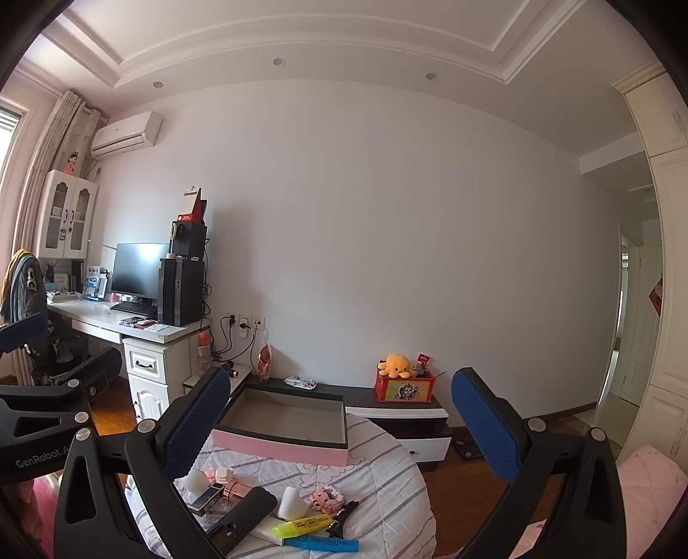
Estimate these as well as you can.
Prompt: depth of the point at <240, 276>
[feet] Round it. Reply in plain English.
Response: Depth: 5 feet.

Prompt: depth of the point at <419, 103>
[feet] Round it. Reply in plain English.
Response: Depth: 5 feet.

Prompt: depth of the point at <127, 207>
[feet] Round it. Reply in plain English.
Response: Depth: 5 feet.

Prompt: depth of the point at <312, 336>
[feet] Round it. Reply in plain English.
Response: Depth: 5 feet.

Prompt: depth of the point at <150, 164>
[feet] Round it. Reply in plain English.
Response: Depth: 5 feet.

